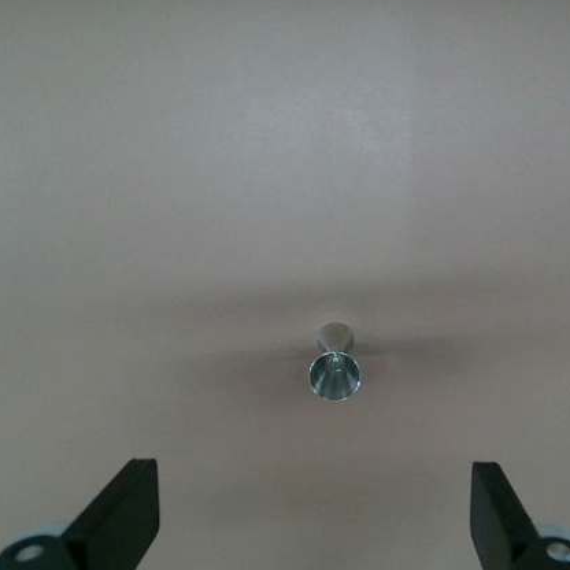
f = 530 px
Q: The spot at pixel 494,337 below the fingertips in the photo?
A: no
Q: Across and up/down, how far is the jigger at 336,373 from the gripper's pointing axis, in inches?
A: 0.2 to the left, 2.4 down
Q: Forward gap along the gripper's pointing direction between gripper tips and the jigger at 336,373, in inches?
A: 12.6
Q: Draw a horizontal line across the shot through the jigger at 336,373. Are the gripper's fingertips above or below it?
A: below
